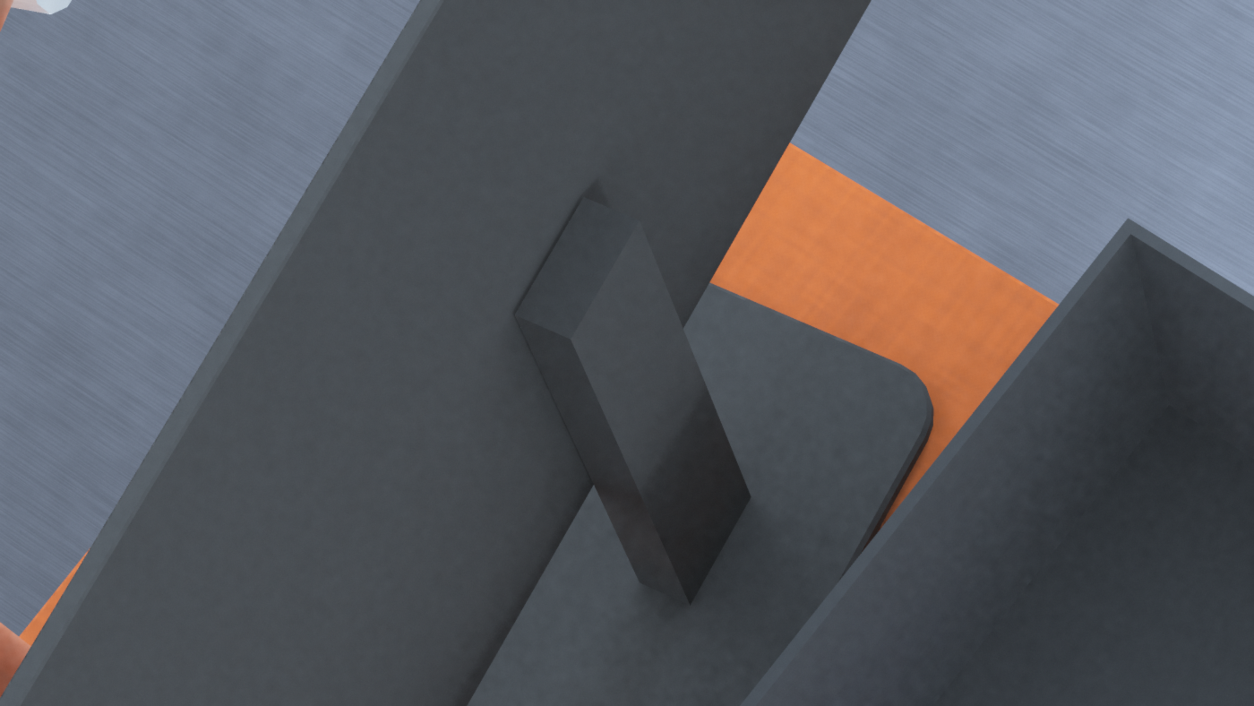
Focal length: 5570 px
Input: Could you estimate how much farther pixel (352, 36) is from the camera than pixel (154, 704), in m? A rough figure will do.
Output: Something like 1.4 m.
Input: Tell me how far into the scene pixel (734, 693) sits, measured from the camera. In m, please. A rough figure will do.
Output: About 2.3 m.
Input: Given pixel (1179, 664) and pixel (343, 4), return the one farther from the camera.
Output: Pixel (343, 4) lies farther out.
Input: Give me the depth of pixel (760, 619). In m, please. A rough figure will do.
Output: Pixel (760, 619) sits about 2.4 m away.
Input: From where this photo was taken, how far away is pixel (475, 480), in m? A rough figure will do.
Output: Approximately 2.2 m.
